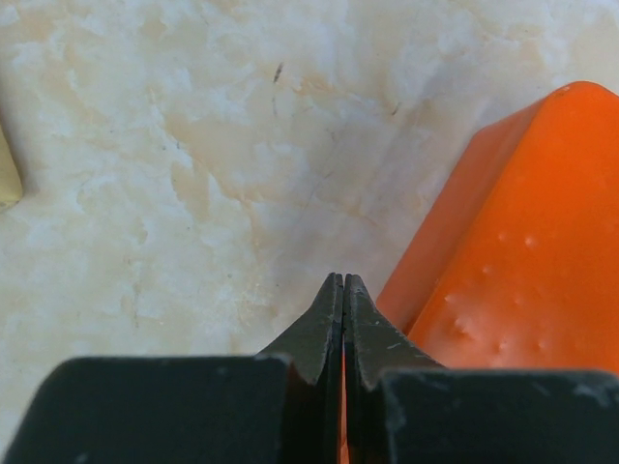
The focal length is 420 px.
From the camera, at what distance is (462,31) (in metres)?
0.188

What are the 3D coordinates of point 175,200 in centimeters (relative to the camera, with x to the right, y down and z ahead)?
(-6.0, -1.4, 19.5)

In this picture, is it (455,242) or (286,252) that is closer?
(455,242)

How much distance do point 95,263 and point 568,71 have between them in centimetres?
23.8

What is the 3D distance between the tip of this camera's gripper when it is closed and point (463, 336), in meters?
0.044

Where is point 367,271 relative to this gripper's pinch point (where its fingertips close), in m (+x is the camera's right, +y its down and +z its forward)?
(0.015, -0.001, 0.046)

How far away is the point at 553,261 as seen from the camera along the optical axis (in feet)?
0.417

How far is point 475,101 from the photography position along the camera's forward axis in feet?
0.621

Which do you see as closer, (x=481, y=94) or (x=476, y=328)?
(x=476, y=328)

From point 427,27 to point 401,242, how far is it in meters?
0.100

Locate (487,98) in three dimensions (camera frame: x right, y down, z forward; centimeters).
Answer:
(8.4, -6.3, 18.9)

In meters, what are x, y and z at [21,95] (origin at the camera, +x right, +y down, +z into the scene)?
(-0.127, -0.061, 0.194)

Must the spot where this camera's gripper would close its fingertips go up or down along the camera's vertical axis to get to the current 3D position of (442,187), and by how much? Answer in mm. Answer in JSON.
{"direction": "up", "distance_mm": 40}

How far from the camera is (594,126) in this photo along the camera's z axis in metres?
0.122

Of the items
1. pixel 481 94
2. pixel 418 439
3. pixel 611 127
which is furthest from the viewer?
pixel 481 94

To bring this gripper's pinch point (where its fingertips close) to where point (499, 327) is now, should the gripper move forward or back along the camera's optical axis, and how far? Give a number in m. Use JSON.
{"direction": "back", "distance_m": 0.019}

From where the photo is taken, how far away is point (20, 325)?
20.0 cm

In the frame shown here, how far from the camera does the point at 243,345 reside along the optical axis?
19.8 cm

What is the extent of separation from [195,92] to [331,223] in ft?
0.279

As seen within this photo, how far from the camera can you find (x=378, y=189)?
0.193 metres

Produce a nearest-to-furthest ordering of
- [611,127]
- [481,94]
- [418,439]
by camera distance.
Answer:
[418,439], [611,127], [481,94]

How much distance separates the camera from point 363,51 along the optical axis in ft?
0.622

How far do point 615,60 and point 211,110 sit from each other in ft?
0.633

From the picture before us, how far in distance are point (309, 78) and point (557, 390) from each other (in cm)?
18.1

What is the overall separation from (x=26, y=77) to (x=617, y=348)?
258 mm

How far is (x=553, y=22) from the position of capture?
187mm
